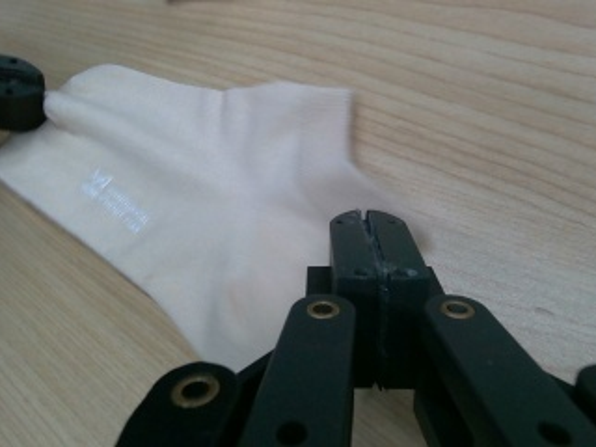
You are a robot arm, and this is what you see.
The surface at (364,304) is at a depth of 7.6 cm.
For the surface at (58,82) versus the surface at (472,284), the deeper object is the surface at (58,82).
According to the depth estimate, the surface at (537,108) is 11.4 cm from the camera.
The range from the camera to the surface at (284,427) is 4.8 cm.
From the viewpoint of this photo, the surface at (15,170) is 19.5 cm away.
